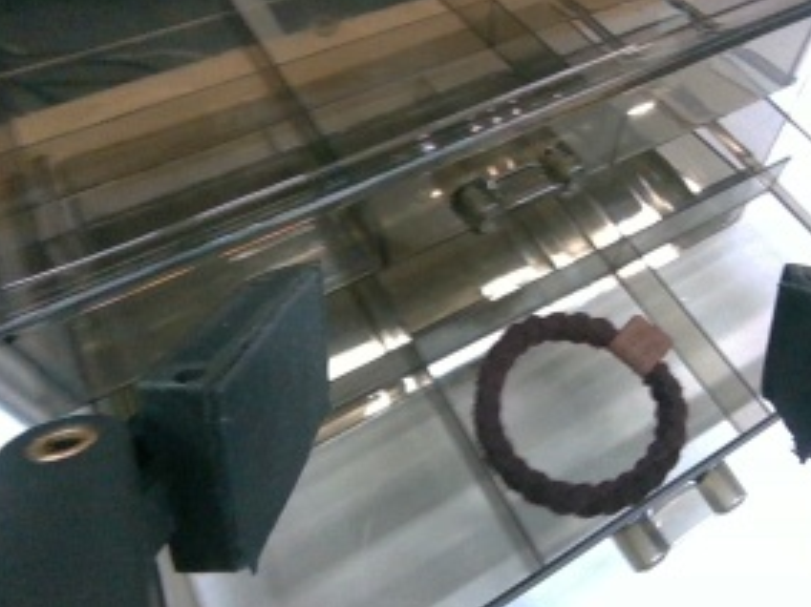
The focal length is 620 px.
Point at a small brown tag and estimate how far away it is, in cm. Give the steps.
Pixel: (640, 345)
Endpoints: (623, 327), (657, 362)
Size in the image = √((657 - 623)² + (362 - 327)²) = 49 px
Actual size ≈ 1.4 cm
Depth = focal length · actual size / size in the image = 620 · 1.4 / 49 = 17.7 cm
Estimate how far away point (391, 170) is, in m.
0.131
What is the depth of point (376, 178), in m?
0.130
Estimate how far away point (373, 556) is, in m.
0.182
